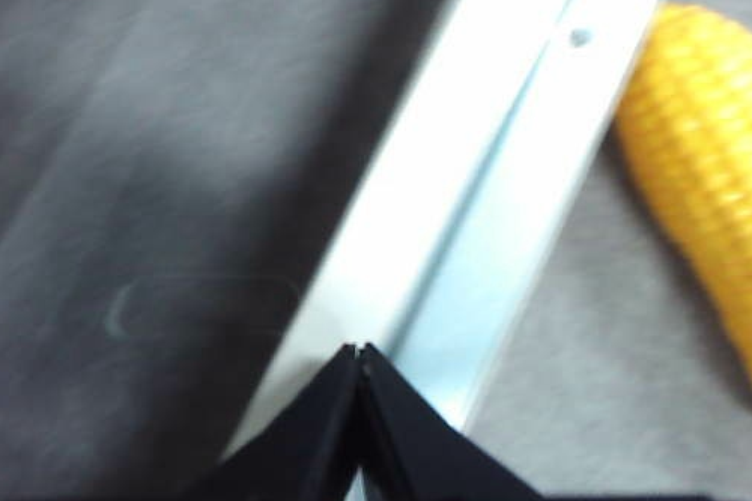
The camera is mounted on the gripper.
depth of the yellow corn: 16.4 centimetres.
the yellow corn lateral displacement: 8.6 centimetres right.
